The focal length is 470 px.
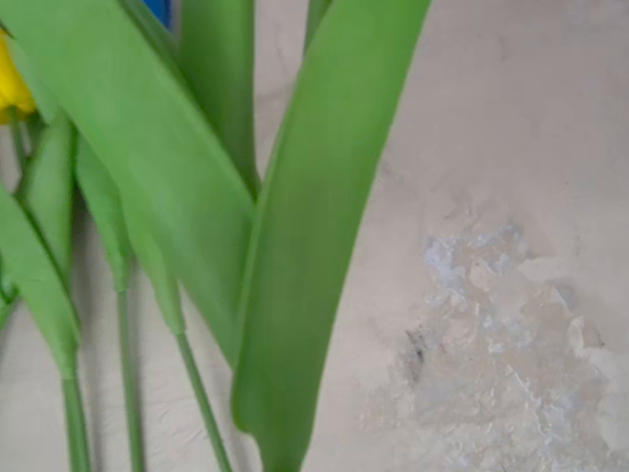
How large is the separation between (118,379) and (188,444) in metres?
0.04

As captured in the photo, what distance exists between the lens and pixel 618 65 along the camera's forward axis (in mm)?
227

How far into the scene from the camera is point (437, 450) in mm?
203

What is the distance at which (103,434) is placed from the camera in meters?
0.21

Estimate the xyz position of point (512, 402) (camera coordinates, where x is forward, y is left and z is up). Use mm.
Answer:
(204, -82, -66)

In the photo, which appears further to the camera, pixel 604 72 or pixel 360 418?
pixel 604 72

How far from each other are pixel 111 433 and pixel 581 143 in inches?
9.75

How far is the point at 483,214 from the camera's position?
21.9 centimetres

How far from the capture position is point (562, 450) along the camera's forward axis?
200mm

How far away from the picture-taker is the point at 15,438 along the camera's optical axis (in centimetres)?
21.4

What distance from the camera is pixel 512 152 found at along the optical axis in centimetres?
22.3

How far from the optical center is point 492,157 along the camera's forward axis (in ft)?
0.73

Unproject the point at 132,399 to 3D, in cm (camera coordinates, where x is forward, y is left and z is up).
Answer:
(21.1, 8.5, -7.1)

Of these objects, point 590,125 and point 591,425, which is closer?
point 591,425

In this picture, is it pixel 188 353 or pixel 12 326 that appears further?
pixel 12 326

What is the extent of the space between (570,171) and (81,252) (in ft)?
0.77

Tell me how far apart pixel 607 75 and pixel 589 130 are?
0.086 feet

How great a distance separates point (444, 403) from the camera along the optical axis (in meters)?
0.21

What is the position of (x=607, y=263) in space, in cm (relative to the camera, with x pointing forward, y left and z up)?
(21.2, -12.4, -1.1)

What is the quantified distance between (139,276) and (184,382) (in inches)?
2.08

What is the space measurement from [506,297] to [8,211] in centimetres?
21.9
